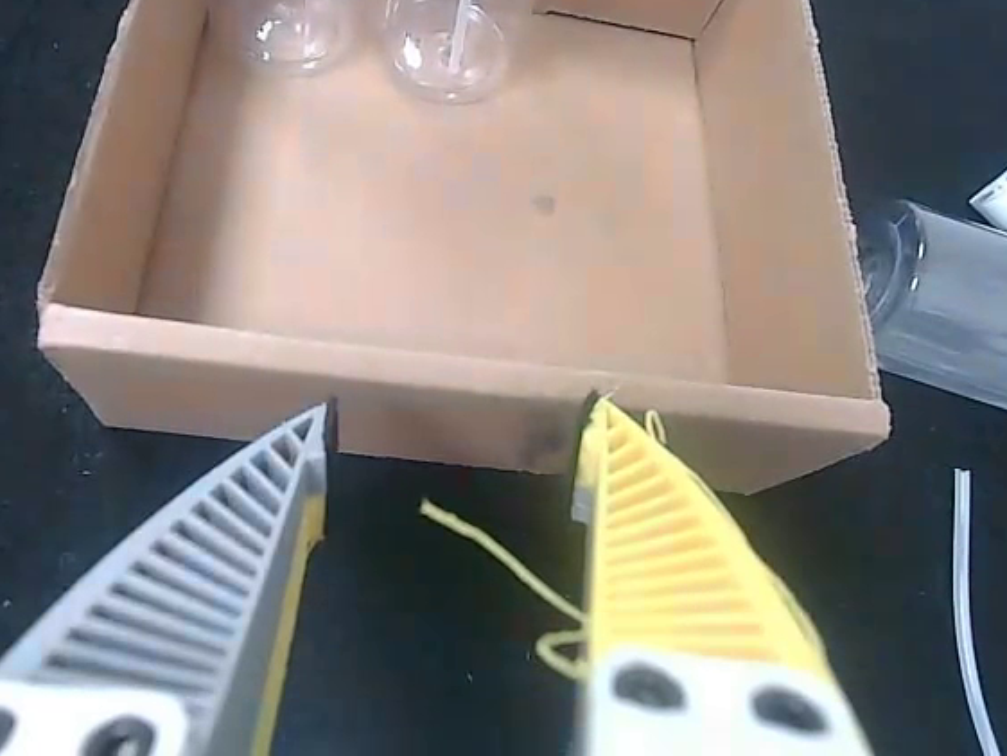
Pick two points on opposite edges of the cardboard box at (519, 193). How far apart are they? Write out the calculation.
Actual size ≈ 16.5 cm
Edge pixels: (69, 193), (842, 193)
Size in pixels = 842 - 69 = 773 px
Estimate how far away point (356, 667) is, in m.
0.172
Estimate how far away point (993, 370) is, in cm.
19.8
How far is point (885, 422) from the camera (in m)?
0.155
